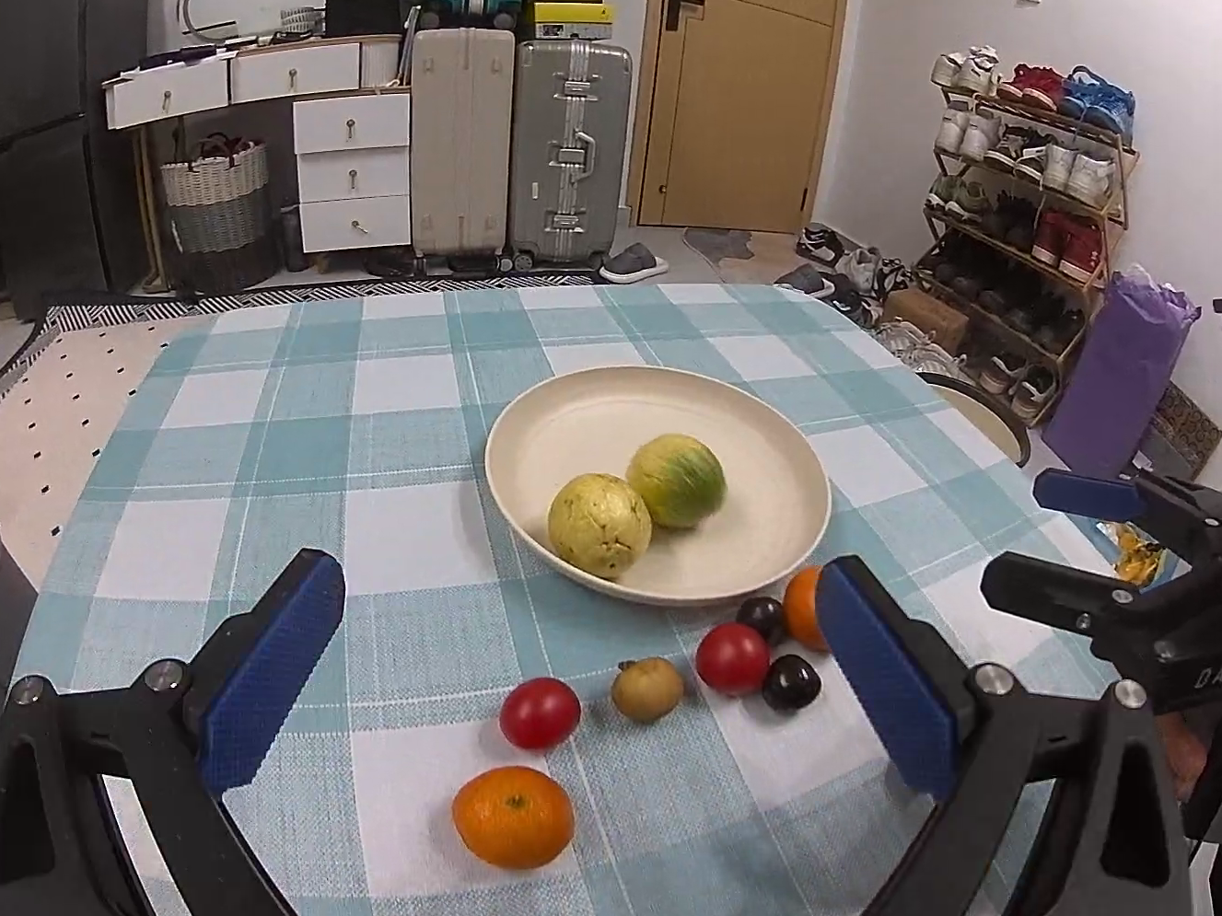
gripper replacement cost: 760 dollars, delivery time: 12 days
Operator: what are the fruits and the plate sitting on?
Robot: a table with a blue and white checked cloth
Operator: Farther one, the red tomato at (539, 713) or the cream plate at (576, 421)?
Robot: The farther one is the cream plate.
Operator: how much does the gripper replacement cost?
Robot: the gripper replacement costs 760 dollars.
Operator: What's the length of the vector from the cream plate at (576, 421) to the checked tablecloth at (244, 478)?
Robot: Looks like 242 mm.
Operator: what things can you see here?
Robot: there's a cream plate with two yellow-green round fruits, some small red, orange, brown and dark fruits, a checked tablecloth, suitcases, a white desk with drawers and a rack of shoes.
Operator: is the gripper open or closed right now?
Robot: it's open
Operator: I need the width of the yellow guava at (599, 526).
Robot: 53 mm wide.
